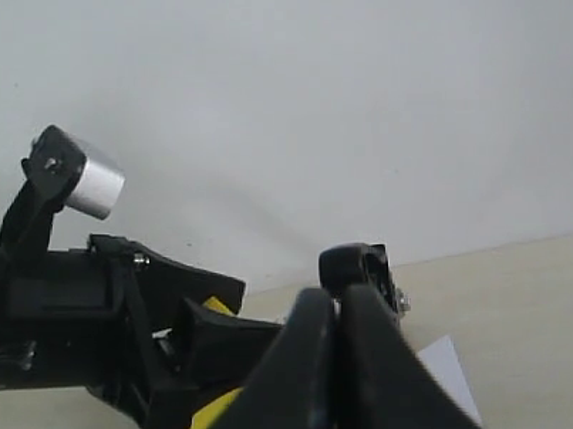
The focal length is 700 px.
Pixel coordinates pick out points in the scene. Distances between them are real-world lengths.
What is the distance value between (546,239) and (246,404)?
65.3cm

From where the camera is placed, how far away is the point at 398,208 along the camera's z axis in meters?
0.692

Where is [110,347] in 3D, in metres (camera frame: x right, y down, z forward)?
(-0.078, 0.059, 0.329)

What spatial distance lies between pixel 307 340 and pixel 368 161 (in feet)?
1.934

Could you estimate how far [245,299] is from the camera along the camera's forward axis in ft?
2.437

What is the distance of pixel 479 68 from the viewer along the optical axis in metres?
0.626

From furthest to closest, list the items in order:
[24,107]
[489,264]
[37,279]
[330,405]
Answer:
1. [24,107]
2. [489,264]
3. [37,279]
4. [330,405]

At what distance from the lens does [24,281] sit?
0.319 meters

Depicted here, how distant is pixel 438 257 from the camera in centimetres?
70.7

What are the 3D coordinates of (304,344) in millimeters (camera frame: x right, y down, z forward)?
(3, 17, 96)

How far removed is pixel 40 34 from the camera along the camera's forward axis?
68.3 centimetres

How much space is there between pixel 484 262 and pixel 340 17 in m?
0.272

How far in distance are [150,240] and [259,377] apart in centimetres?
67.7

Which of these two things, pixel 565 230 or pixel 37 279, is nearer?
pixel 37 279

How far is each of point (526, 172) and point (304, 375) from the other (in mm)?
615

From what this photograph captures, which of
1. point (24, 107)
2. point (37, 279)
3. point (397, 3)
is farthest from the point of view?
point (24, 107)

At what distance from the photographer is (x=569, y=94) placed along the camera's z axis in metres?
0.622

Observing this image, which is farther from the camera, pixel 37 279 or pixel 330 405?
pixel 37 279

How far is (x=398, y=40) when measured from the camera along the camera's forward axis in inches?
24.69

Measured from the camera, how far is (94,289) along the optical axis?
0.328 metres

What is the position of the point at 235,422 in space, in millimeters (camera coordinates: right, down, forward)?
(-5, 22, 79)

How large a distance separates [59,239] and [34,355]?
46.6 cm
